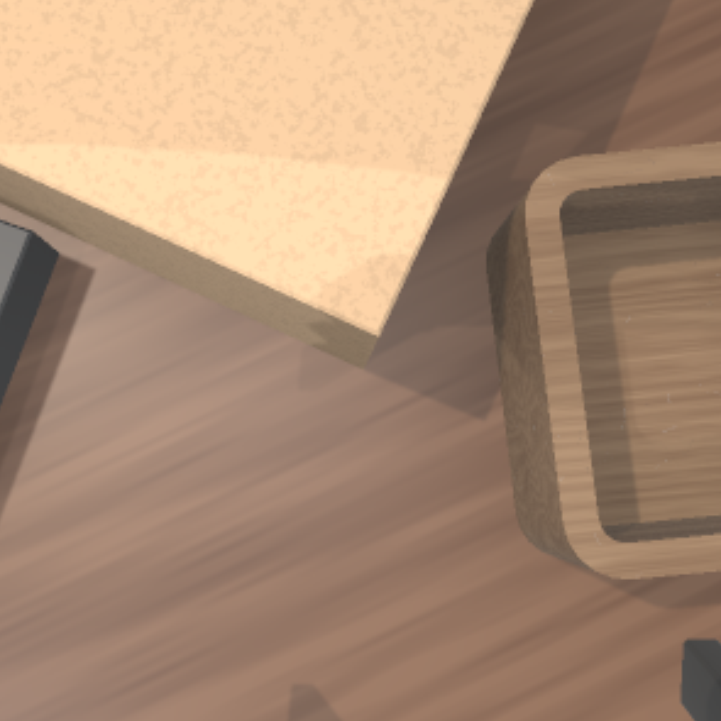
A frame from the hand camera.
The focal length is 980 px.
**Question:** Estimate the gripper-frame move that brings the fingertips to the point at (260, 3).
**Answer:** Left: 1.5 cm; up: 11.0 cm; forward: 7.2 cm

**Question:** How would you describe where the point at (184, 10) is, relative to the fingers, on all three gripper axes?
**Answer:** Left: 3.0 cm; up: 10.9 cm; forward: 7.1 cm

